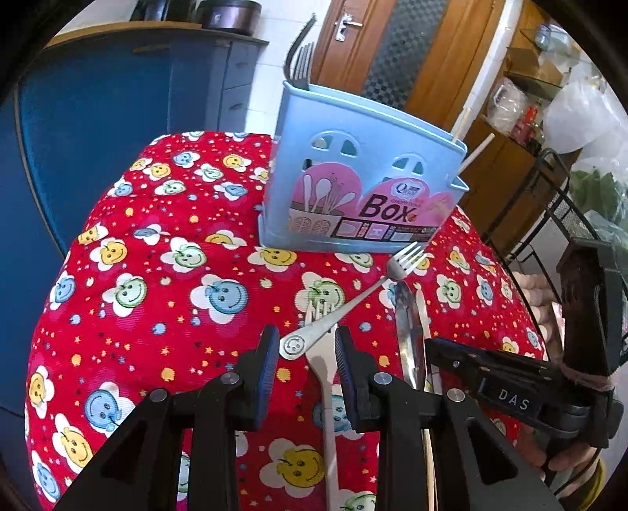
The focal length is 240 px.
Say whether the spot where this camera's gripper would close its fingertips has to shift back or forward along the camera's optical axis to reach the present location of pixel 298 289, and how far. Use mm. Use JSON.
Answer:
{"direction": "forward", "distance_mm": 48}

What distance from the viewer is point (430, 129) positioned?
19.5 centimetres

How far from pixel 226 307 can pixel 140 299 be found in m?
0.065

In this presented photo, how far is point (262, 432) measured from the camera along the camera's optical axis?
0.115 m

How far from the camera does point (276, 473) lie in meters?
0.100

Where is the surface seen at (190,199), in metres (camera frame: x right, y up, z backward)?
(-0.125, 0.073, -0.227)

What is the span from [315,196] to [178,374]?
152 millimetres

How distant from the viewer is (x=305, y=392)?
13.9cm

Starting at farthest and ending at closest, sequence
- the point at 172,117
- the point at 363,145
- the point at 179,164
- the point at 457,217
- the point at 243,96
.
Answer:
1. the point at 243,96
2. the point at 172,117
3. the point at 457,217
4. the point at 179,164
5. the point at 363,145

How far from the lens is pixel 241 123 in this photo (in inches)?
45.79

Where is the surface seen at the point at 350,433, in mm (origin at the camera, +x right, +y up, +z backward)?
(26, -103, -125)

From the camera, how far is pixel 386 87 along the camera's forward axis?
3.203 ft

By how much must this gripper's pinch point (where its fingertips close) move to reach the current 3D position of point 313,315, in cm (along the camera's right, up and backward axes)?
(0.3, 0.1, -4.5)

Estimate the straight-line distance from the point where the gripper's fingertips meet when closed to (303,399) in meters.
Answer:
0.047

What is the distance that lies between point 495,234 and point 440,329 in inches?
30.78

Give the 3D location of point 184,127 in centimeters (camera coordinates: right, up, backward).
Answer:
(-42.6, 48.4, -64.3)

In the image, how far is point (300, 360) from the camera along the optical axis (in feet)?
0.502

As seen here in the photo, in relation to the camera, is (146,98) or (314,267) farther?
(146,98)

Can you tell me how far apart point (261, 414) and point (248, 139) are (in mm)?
377

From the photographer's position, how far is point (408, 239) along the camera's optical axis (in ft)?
0.762

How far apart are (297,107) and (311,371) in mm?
167

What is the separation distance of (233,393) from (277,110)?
57.24 inches

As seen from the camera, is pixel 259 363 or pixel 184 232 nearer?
pixel 259 363

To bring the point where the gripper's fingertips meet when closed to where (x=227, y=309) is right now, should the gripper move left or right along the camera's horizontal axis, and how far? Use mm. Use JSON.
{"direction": "left", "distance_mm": 54}

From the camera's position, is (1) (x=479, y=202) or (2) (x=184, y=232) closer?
(2) (x=184, y=232)

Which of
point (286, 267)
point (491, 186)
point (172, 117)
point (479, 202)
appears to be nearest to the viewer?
point (286, 267)

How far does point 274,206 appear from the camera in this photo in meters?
0.183
